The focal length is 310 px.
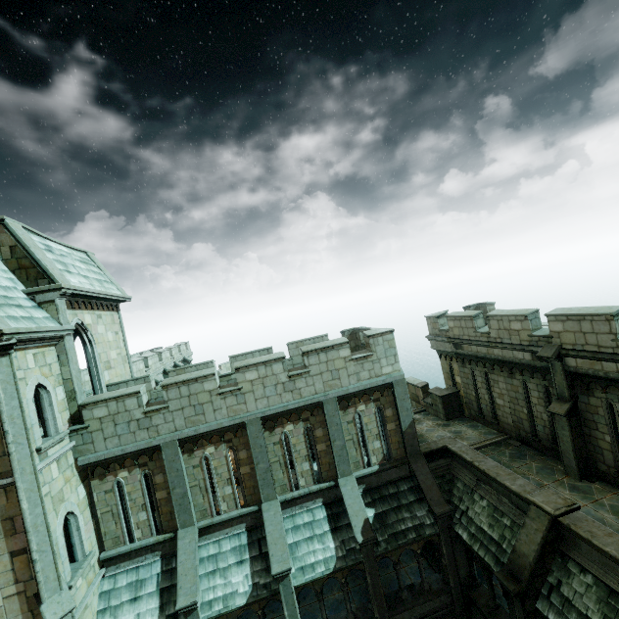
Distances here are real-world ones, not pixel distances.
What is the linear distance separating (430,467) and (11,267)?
734 inches

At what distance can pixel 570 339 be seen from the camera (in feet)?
35.2

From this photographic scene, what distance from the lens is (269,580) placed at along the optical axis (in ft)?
37.3

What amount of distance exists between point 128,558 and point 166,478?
3.08m

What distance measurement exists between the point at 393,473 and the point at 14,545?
1298 centimetres

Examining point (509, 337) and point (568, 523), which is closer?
point (568, 523)

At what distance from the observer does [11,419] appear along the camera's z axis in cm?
894

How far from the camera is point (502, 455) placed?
1354cm

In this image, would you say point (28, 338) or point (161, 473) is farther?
point (161, 473)

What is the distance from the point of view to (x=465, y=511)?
39.9 ft

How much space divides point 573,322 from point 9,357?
17.7 m

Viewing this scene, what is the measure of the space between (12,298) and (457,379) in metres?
20.4

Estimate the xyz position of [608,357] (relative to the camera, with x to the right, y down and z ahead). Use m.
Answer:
(9.11, 1.49, 9.56)

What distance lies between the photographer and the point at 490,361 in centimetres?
1499

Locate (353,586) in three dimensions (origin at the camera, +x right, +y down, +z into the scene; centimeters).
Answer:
(201, 1274, 1438)

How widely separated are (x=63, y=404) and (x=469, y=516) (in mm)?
15680

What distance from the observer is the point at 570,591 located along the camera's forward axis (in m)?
8.41

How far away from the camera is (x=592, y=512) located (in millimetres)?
9691

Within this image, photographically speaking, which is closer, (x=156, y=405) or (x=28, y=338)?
(x=28, y=338)

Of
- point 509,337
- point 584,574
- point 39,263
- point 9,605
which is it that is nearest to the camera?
point 584,574

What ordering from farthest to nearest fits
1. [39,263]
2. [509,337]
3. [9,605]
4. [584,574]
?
[509,337] > [39,263] > [9,605] > [584,574]

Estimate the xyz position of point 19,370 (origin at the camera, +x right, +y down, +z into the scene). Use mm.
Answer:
(-8942, 1904, 9629)

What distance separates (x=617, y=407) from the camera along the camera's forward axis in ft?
32.7
